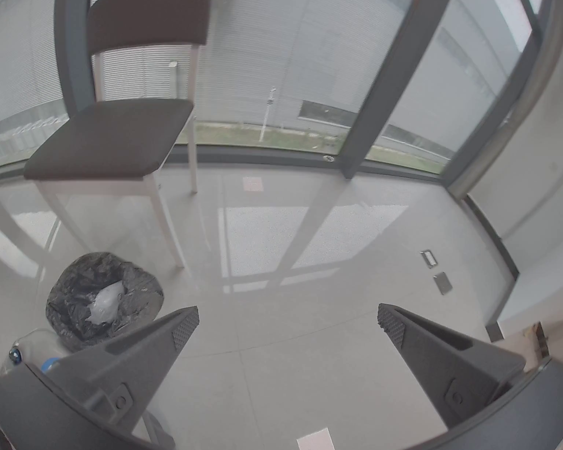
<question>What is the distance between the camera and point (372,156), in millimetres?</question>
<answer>It's roughly 1181 mm from the lens.</answer>
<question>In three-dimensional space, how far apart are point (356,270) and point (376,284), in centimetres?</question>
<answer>They're about 10.6 cm apart.</answer>
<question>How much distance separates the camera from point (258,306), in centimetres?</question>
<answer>Around 58.4 cm.</answer>
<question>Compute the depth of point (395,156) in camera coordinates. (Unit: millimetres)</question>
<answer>About 1218 mm from the camera.</answer>
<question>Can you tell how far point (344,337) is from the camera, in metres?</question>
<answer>It's about 0.565 m away.</answer>
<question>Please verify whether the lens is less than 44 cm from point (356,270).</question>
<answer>nope</answer>
